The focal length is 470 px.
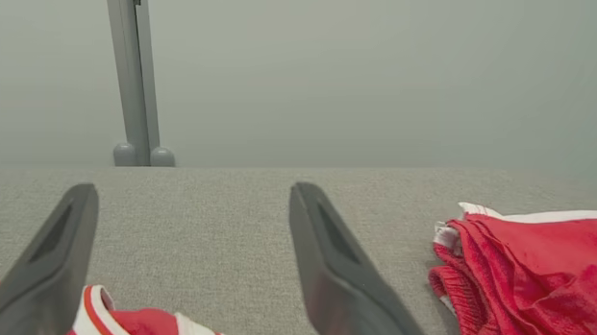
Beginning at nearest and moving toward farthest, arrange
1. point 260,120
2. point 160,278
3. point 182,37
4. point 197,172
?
point 160,278
point 197,172
point 182,37
point 260,120

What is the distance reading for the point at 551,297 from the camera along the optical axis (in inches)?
10.15

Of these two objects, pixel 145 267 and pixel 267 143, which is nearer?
pixel 145 267

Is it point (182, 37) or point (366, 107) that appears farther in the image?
point (366, 107)

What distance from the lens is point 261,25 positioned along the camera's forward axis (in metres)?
0.668

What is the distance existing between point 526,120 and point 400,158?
0.178 metres

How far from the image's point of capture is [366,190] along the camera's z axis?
0.444 m

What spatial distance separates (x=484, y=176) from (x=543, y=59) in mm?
325

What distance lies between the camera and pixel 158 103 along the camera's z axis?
2.339 ft

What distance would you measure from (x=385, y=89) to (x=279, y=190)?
1.166 feet

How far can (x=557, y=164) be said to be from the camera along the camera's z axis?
81.1cm

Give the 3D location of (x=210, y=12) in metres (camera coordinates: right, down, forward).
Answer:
(-0.123, -0.218, 0.653)

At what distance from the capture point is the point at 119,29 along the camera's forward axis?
26.27 inches

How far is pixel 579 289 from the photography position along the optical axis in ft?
0.840

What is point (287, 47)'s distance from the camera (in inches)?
27.06

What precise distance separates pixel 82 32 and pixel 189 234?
0.469 metres

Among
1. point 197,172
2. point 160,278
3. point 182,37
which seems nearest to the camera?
point 160,278

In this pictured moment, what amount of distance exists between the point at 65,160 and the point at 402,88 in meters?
0.556

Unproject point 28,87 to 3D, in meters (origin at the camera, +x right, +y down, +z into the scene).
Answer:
(-0.433, -0.130, 0.692)

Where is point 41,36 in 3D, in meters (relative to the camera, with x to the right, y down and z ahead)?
(-0.389, -0.202, 0.657)

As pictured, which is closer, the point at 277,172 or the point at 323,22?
the point at 277,172

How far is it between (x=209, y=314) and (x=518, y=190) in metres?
0.306

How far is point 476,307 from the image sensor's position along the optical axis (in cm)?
29.5
